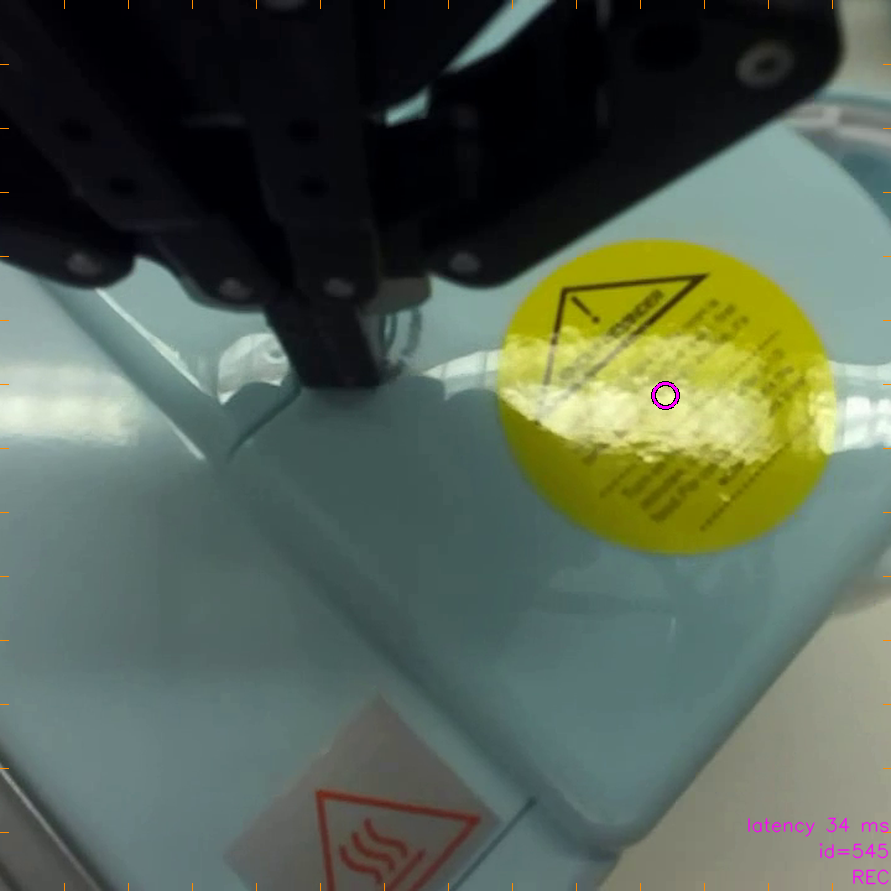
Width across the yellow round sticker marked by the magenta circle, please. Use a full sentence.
The yellow round sticker marked by the magenta circle has a width of 65 millimetres.
